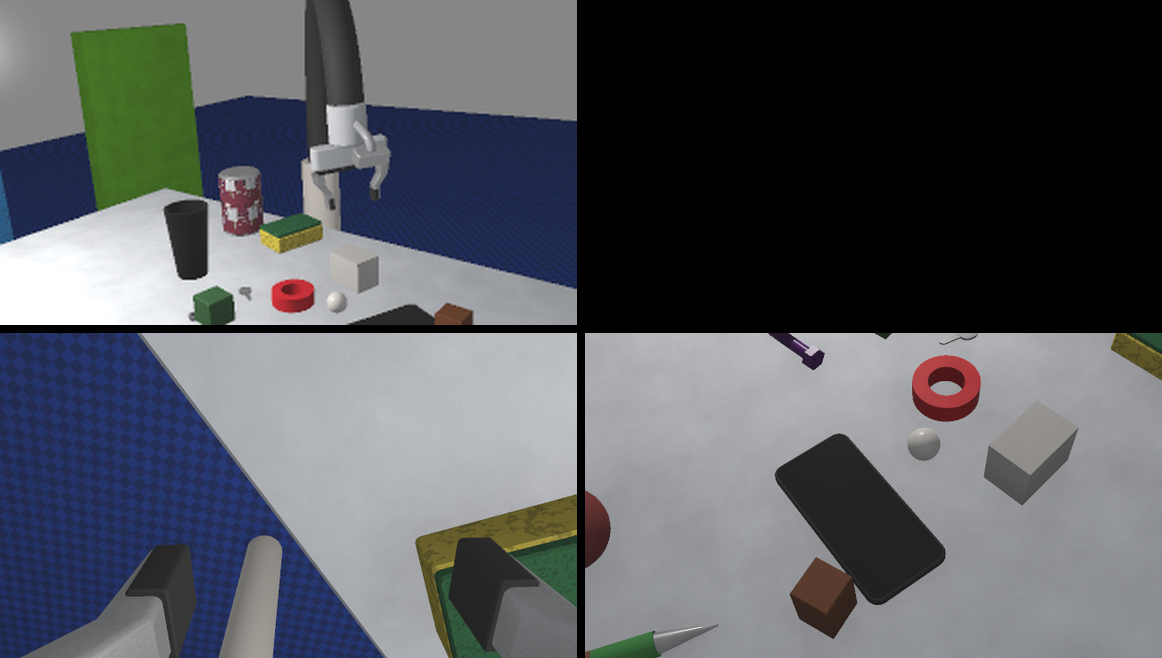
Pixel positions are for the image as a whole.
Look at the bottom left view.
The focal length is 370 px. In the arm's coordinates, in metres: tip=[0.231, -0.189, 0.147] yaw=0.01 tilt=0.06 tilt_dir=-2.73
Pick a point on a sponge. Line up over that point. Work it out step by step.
Sponge: at (521, 537)
Where the gripper would land: (315, 484)
Gap right in the picture ≈ 0.080 m
Gap up in the picture ≈ -0.014 m
Picture right, in the arm's axes = (cos(yaw), sin(yaw)) = (cos(0.01), sin(0.01)) = (1.000, 0.010)
Picture up, in the arm's axes = (-sin(yaw), cos(yaw)) = (-0.010, 1.000)
Move = gap right · picture right + gap up · picture up = 0.080 · (1.000, 0.010) + (-0.014) · (-0.010, 1.000) = (0.080, -0.013) m
Target = tip + move = (0.231, -0.189) + (0.080, -0.013) = (0.311, -0.202) m
Distance to move = √(0.080² + (-0.013)²) = 0.081 m
Lined up before the move (within 0.02 m)? 0.081 ≥ 0.02, so no
